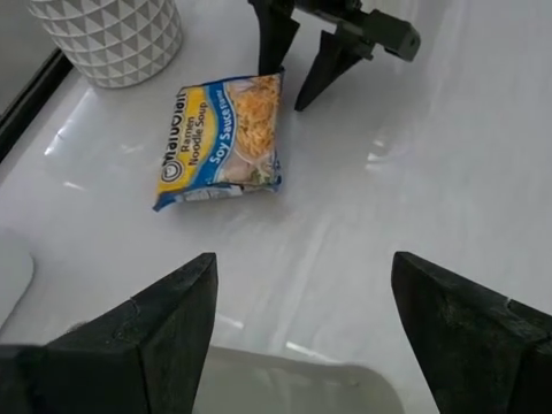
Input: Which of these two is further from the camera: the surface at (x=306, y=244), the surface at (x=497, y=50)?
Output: The surface at (x=497, y=50)
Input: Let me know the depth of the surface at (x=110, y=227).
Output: 330mm
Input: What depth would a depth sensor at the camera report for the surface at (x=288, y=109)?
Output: 356mm
